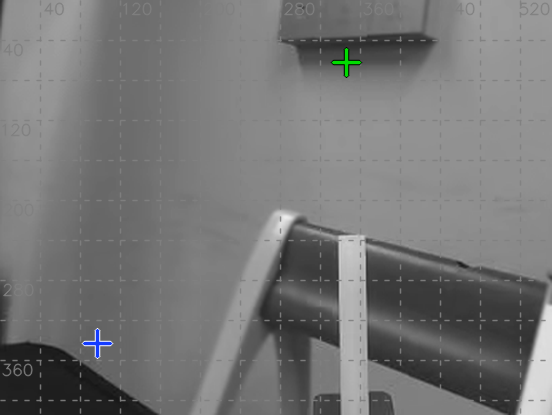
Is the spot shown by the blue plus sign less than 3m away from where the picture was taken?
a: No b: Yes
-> b
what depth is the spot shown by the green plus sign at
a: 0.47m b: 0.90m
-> b
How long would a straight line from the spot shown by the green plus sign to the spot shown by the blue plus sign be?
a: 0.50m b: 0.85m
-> b
